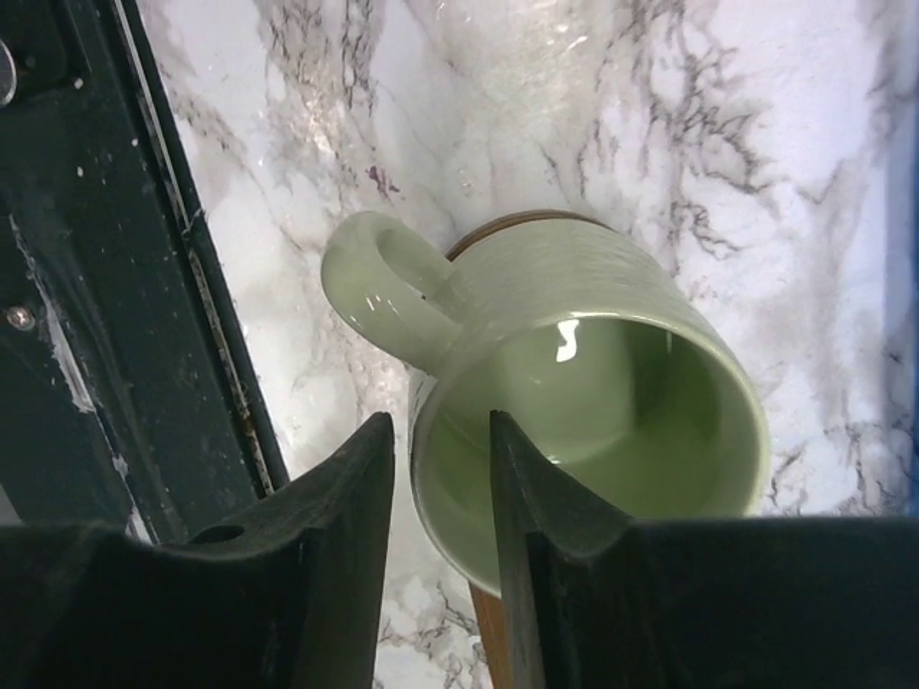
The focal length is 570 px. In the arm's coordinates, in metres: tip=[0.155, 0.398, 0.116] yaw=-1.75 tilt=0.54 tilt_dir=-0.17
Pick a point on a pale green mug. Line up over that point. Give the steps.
Pale green mug: at (569, 343)
Where the gripper would land: (442, 422)
Error right in the picture ≈ 0.045 m
Error up in the picture ≈ 0.000 m
Picture right, in the arm's axes = (cos(yaw), sin(yaw)) = (cos(-1.75), sin(-1.75)) = (-0.178, -0.984)
Picture up, in the arm's axes = (-sin(yaw), cos(yaw)) = (0.984, -0.178)
Move = error right × picture right + error up × picture up = 0.045 × (-0.178, -0.984) + 0.000 × (0.984, -0.178) = (-0.008, -0.044) m
New position = tip + move = (0.155, 0.398) + (-0.008, -0.044) = (0.147, 0.354) m
Length of the move = √((-0.008)² + (-0.044)²) = 0.045 m
Lined up already (within 0.02 m)? 0.045 ≥ 0.02, so no
